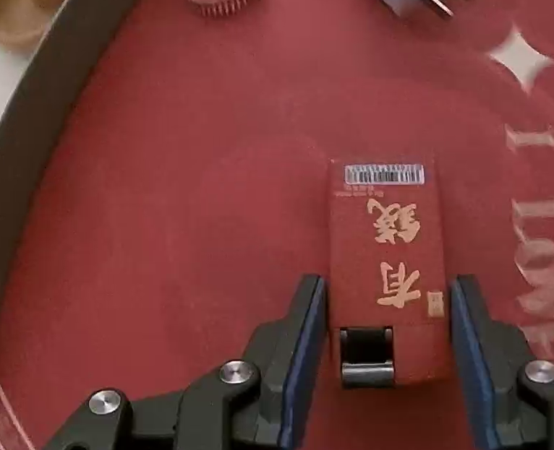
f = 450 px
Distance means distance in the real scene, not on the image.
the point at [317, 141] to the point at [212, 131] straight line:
3.8 cm
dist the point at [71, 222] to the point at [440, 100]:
14.5 cm
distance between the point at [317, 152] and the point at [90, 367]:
11.9 cm
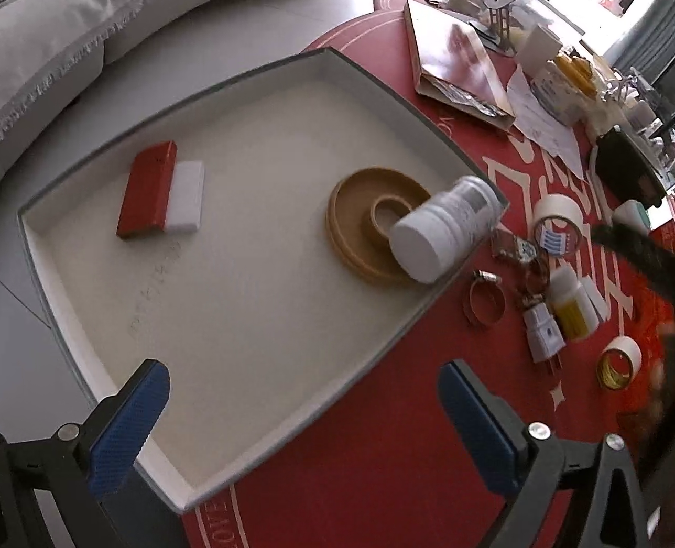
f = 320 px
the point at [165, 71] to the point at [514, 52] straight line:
96.8 cm
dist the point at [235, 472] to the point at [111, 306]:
11.7 cm
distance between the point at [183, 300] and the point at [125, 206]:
7.2 cm
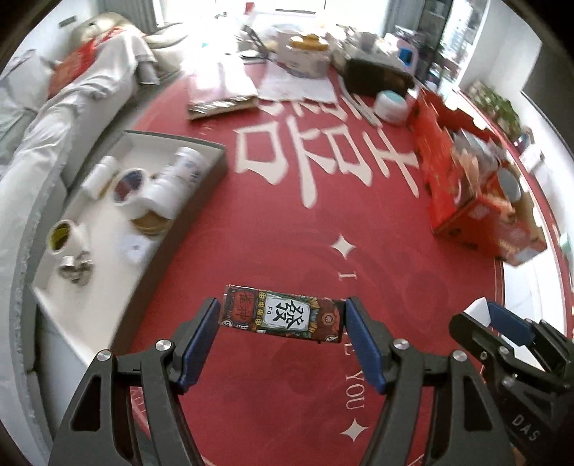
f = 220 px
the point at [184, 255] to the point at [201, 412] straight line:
15.6 cm
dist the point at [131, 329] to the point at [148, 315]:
2.4 cm
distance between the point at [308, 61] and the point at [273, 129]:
23.9 cm
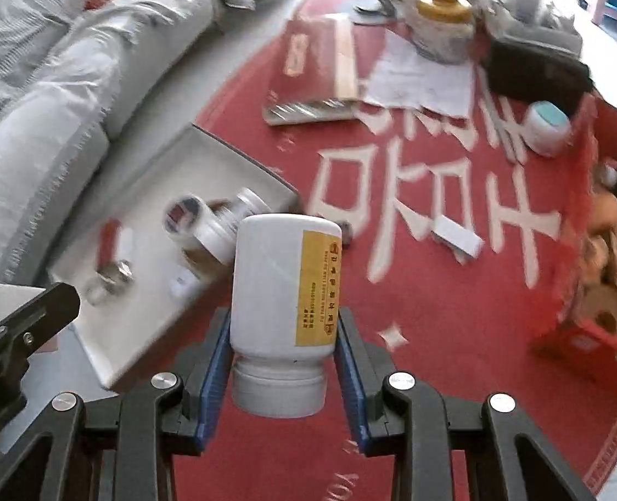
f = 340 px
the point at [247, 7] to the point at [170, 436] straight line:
172.8 cm
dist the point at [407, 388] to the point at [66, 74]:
111.8 cm
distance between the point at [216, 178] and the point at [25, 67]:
127.6 cm
